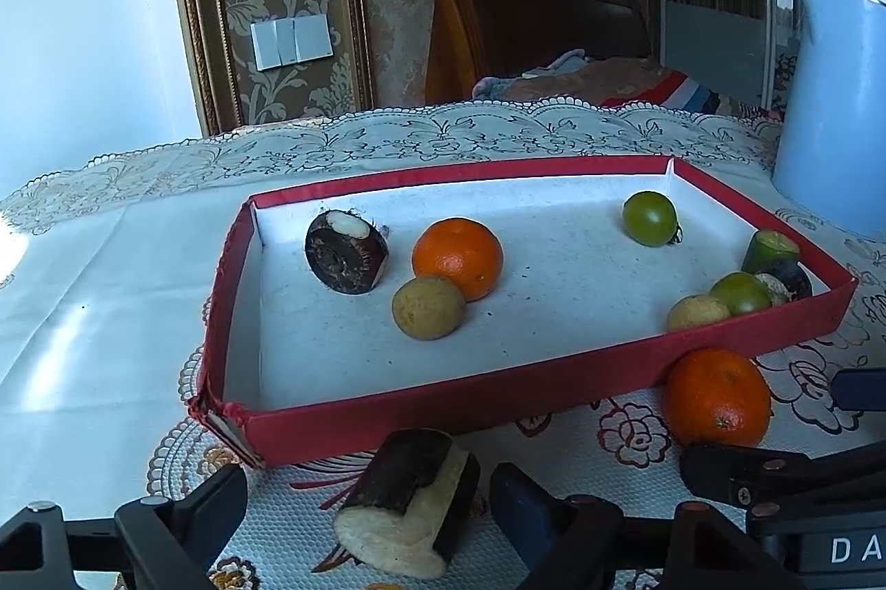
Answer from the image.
Does the brown round fruit near (x=427, y=306) measure under 6.1 centimeters across?
A) Yes B) No
A
Going from the brown round fruit near (x=427, y=306) to the red tray near (x=513, y=386), what are the camera-frame left/right, up/down and forward/back distances?
A) 2.3 centimeters to the right, 3.0 centimeters up, 5.0 centimeters back B) 2.3 centimeters to the right, 3.0 centimeters down, 5.0 centimeters back C) 2.3 centimeters to the left, 3.0 centimeters down, 5.0 centimeters back D) 2.3 centimeters to the left, 3.0 centimeters up, 5.0 centimeters back
B
